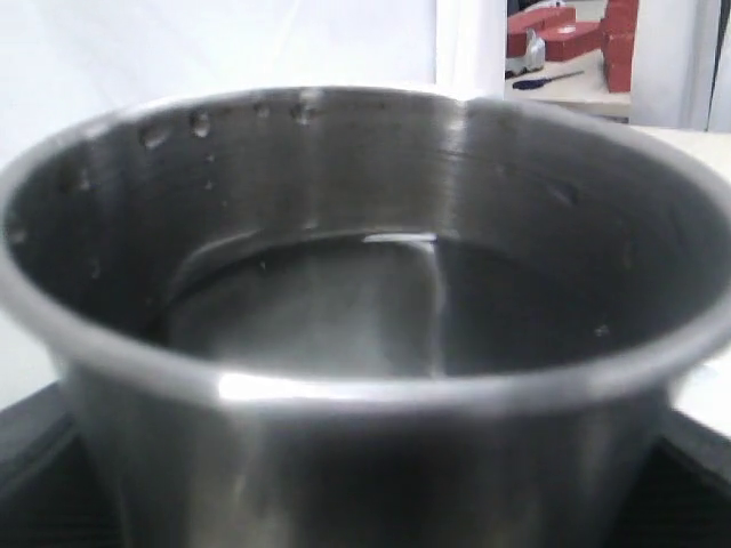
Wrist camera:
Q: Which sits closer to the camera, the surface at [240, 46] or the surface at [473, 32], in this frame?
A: the surface at [240, 46]
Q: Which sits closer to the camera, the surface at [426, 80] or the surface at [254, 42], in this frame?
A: the surface at [254, 42]
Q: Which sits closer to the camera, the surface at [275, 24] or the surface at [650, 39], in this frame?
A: the surface at [275, 24]
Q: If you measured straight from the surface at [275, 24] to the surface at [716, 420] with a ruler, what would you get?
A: 0.453 m
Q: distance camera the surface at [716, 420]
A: 0.335 m
